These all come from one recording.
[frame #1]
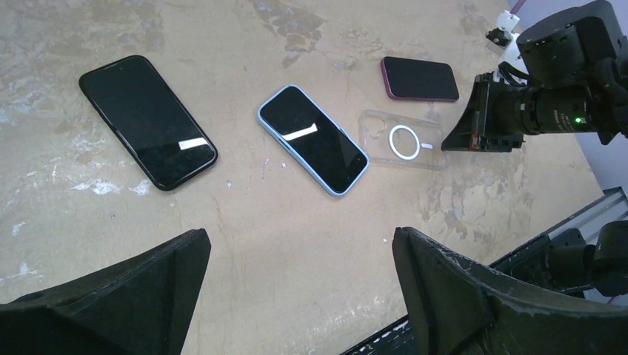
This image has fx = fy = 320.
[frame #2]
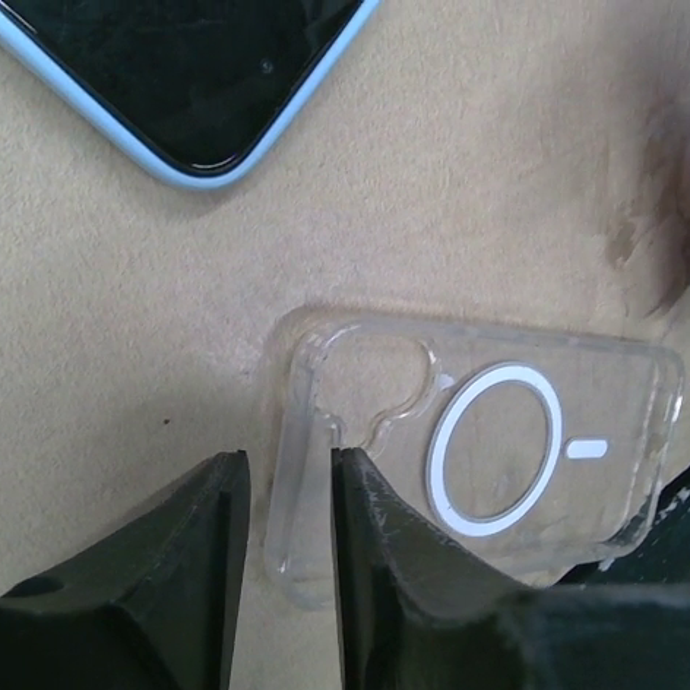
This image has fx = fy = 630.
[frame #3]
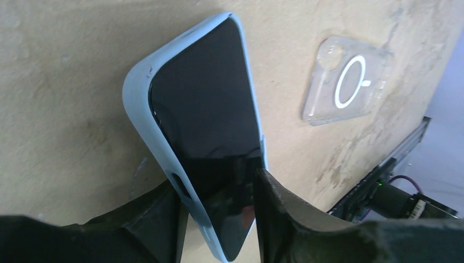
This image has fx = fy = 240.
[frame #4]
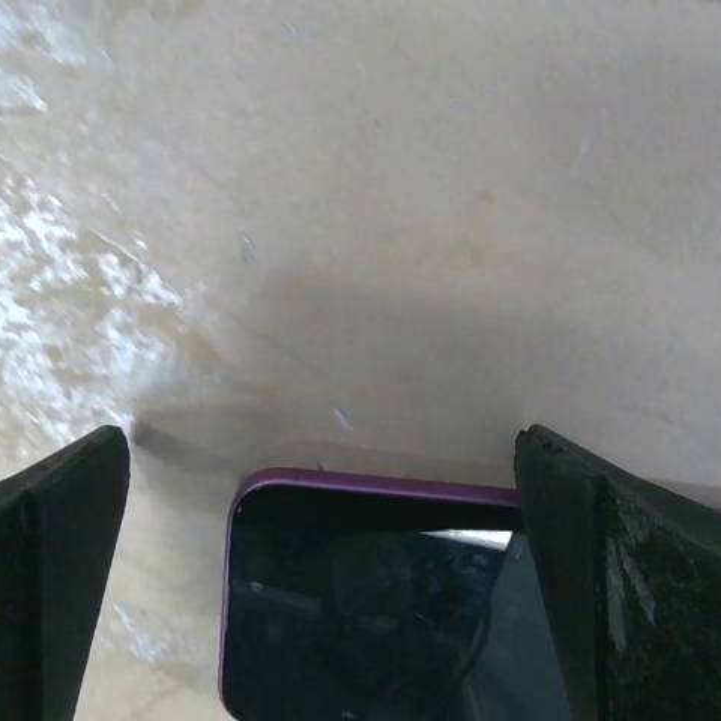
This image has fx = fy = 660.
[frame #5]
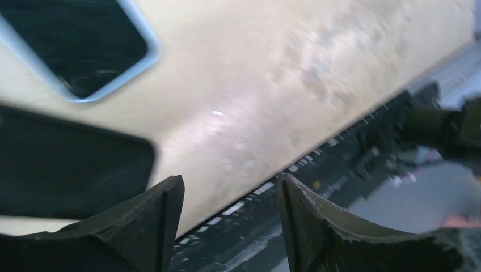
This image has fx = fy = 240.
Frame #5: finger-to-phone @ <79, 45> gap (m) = 0.138
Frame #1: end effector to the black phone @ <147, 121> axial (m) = 0.195
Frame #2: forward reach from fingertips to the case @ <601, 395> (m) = 0.052
